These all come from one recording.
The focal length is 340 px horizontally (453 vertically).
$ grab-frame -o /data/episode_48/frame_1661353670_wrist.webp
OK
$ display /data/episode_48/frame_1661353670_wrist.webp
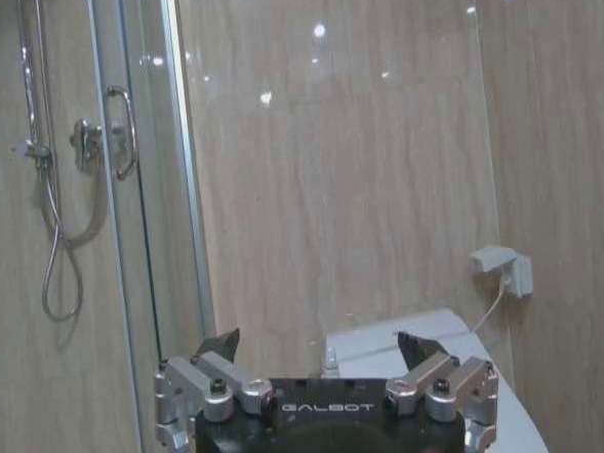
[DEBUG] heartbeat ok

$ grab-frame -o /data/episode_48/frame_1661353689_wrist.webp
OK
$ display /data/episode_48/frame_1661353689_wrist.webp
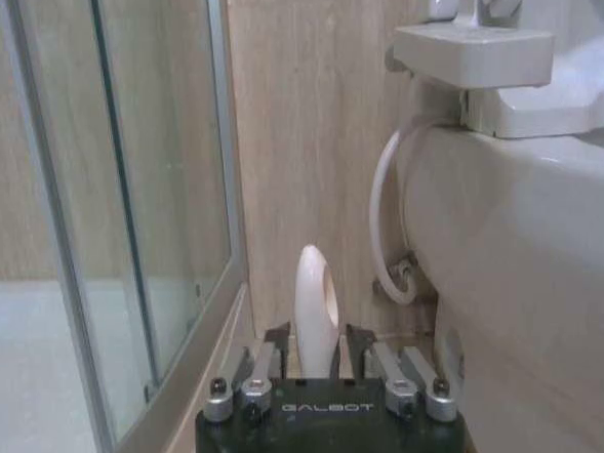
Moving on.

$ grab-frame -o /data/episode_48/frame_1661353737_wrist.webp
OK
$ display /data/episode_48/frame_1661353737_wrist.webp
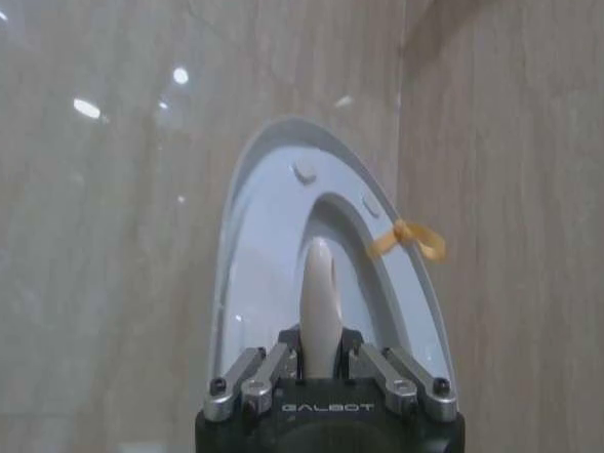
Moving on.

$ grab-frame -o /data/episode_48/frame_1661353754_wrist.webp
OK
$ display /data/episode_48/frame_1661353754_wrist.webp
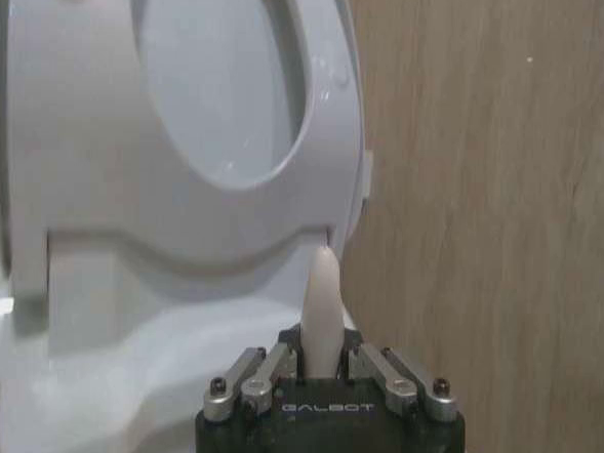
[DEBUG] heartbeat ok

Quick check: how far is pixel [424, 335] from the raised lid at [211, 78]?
56.9 centimeters.
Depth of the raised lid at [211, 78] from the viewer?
40.9 centimeters.
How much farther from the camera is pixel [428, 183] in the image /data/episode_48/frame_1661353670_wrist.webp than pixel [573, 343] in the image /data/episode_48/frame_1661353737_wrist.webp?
58.0 centimeters.
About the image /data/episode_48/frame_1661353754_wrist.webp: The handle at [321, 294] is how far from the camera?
17.1 centimeters.
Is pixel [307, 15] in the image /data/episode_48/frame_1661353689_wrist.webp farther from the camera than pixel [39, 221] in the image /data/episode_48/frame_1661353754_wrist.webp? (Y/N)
Y.
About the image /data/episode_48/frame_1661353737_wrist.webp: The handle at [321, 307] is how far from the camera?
17.6 centimeters.
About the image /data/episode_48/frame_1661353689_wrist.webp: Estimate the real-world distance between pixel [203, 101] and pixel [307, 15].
24.2 centimeters.
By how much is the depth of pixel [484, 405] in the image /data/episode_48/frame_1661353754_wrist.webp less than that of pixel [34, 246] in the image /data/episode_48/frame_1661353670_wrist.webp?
54.8 centimeters.
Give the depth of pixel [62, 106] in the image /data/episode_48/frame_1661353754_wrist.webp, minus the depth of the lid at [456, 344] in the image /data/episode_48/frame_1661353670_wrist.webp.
-55.2 centimeters.
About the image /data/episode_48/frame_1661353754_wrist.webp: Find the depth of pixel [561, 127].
52.7 centimeters.
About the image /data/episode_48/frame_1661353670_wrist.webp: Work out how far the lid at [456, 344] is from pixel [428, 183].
52.3 centimeters.
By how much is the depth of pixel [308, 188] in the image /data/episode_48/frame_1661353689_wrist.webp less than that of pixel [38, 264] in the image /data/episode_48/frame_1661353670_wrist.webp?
43.7 centimeters.
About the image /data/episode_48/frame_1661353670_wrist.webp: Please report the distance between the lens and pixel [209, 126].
118.7 centimeters.
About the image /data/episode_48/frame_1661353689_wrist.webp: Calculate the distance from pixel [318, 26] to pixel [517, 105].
45.1 centimeters.
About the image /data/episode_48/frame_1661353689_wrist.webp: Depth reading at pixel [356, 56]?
67.1 centimeters.
